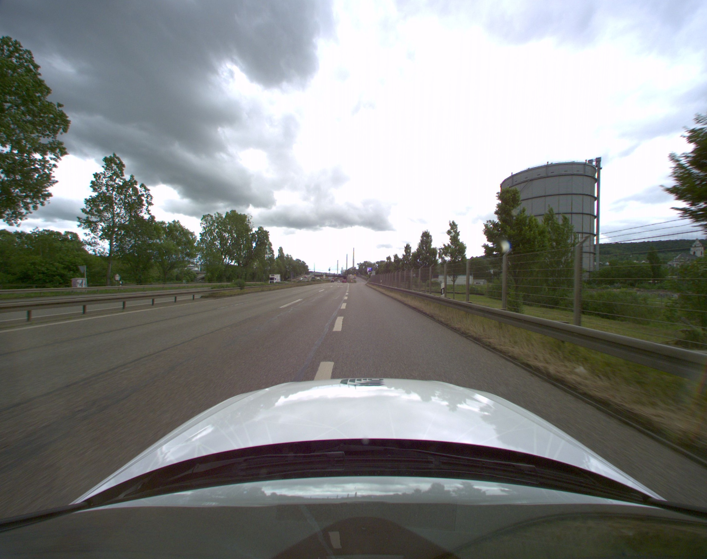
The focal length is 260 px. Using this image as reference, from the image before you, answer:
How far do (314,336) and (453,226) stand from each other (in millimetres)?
16477

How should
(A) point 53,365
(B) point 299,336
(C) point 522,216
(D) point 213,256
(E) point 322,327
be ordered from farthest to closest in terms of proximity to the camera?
1. (D) point 213,256
2. (C) point 522,216
3. (E) point 322,327
4. (B) point 299,336
5. (A) point 53,365

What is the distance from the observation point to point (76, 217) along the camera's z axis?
36.9 m

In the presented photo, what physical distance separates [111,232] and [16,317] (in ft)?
111

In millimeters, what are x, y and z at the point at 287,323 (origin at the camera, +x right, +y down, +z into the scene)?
(-2464, 1561, 9140)

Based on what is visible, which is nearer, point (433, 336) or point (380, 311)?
point (433, 336)

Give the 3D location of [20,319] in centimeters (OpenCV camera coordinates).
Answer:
(-1358, 165, 1061)

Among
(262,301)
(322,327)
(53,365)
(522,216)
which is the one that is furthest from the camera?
(262,301)

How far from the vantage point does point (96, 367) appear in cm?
464

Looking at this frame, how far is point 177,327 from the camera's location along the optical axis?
8.59 metres

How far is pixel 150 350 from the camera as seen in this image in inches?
224

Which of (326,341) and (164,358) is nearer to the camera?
(164,358)

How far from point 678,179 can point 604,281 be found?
235 cm

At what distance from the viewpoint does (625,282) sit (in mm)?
4214

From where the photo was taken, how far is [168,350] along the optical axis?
5.73 m

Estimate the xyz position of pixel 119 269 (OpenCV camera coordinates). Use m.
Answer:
(-39.52, -1.36, 43.79)

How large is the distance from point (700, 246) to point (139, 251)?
53471mm

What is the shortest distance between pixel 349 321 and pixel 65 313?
560 inches

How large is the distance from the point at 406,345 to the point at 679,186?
19.5 ft

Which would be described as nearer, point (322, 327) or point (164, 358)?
point (164, 358)

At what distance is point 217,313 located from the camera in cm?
1238

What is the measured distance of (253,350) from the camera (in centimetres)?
578

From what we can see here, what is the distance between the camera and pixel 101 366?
4.67 meters
